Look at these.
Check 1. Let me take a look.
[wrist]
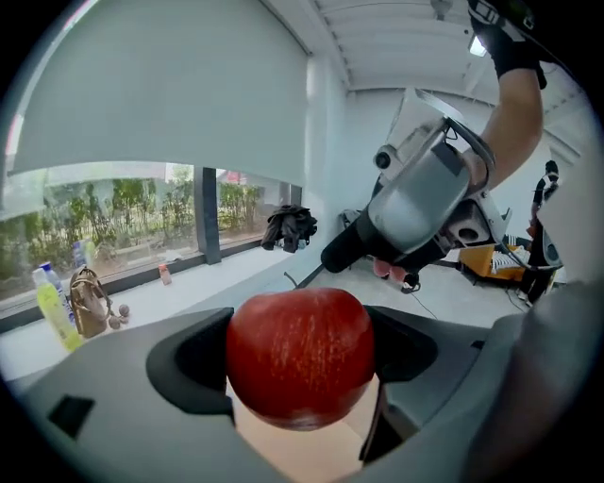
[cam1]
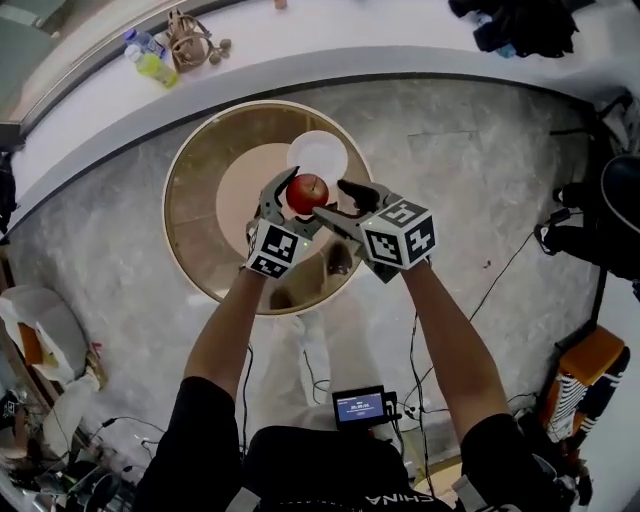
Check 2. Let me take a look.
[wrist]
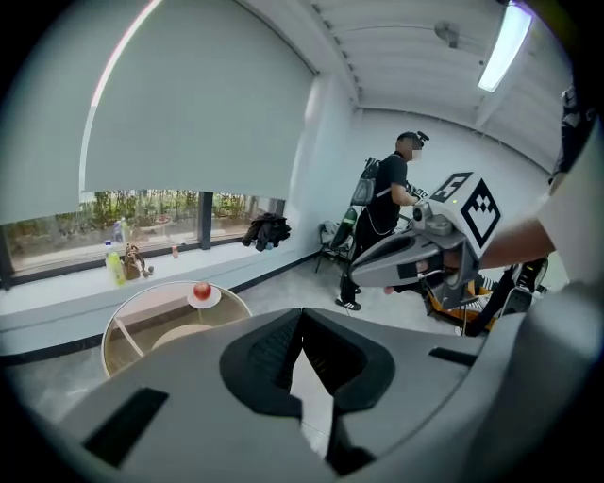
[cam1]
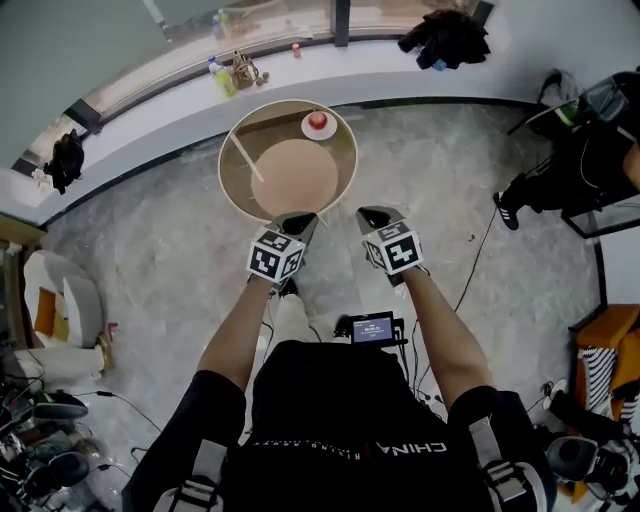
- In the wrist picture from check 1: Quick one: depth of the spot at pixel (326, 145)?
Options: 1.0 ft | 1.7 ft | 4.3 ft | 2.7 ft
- 4.3 ft
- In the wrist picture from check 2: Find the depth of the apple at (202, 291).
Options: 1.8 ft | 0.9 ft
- 1.8 ft
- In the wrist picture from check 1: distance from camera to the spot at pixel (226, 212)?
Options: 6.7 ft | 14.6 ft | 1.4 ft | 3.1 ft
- 3.1 ft
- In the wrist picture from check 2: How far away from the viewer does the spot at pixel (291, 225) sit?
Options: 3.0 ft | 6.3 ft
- 6.3 ft
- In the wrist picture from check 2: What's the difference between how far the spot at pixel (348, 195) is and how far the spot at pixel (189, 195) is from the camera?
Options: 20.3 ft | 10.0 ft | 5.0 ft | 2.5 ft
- 5.0 ft
